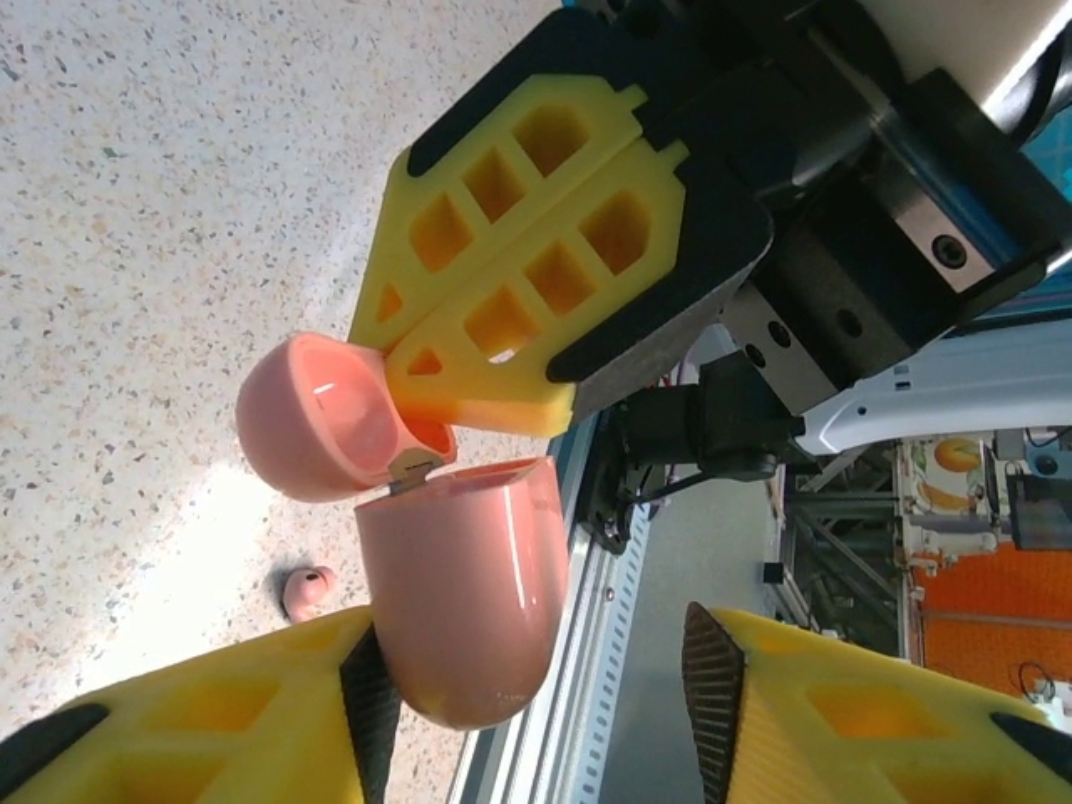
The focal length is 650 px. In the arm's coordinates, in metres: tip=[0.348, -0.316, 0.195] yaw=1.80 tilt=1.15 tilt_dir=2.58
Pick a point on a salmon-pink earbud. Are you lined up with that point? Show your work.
Salmon-pink earbud: at (307, 587)
Going straight down, the gripper lands at: (23, 590)
Error right in the image ≈ 0.094 m
Error up in the image ≈ -0.001 m
Image right, in the arm's axes = (cos(yaw), sin(yaw)) = (cos(1.80), sin(1.80)) = (-0.227, 0.974)
Image up, in the arm's axes = (-sin(yaw), cos(yaw)) = (-0.974, -0.227)
Move = error right × image right + error up × image up = 0.094 × (-0.227, 0.974) + (-0.001) × (-0.974, -0.227) = (-0.020, 0.092) m
Target = tip + move = (0.348, -0.316) + (-0.020, 0.092) = (0.328, -0.224) m
Distance to move = √((-0.020)² + 0.092²) = 0.094 m
Lined up (within 0.02 m)? 0.094 ≥ 0.02, so no
